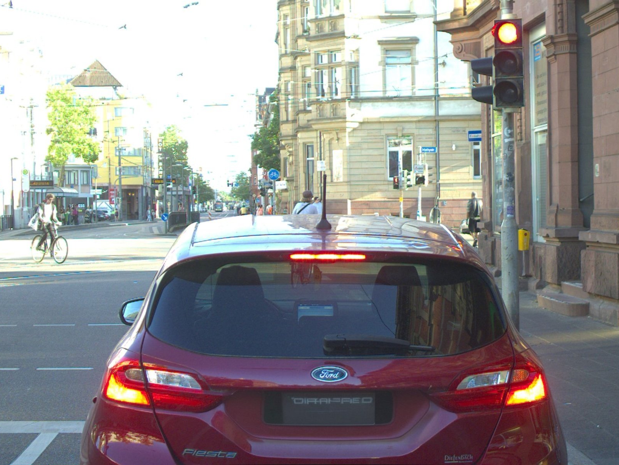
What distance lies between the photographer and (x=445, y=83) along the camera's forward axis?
62334mm

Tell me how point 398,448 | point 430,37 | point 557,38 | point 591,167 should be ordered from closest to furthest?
point 398,448 → point 591,167 → point 557,38 → point 430,37

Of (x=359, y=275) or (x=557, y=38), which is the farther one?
(x=557, y=38)

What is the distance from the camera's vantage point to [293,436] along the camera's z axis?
13.6 feet

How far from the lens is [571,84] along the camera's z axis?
56.7 feet

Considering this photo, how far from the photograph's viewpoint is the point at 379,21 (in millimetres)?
62528

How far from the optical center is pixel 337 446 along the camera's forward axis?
420 centimetres

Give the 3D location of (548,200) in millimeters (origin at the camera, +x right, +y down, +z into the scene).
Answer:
(3570, -470, 19731)

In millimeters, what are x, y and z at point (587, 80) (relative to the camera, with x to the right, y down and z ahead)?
(3622, -1968, 17204)

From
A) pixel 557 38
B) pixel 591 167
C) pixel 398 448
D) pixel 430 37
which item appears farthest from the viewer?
pixel 430 37

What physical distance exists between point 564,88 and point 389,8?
4570cm

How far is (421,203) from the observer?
62564 mm

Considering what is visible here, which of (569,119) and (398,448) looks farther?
(569,119)

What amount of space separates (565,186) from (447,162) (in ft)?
148

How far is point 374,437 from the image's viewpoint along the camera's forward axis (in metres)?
4.14

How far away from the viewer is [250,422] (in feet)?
13.8

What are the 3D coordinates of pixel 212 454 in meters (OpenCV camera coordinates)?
(-0.31, 0.70, 4.20)

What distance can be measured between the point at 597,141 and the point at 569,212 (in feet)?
3.22

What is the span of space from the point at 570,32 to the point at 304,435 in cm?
1389

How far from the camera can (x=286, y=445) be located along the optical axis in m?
4.20

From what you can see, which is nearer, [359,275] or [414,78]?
[359,275]

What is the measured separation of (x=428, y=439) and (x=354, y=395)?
10.8 inches

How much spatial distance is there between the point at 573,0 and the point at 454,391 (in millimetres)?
13802
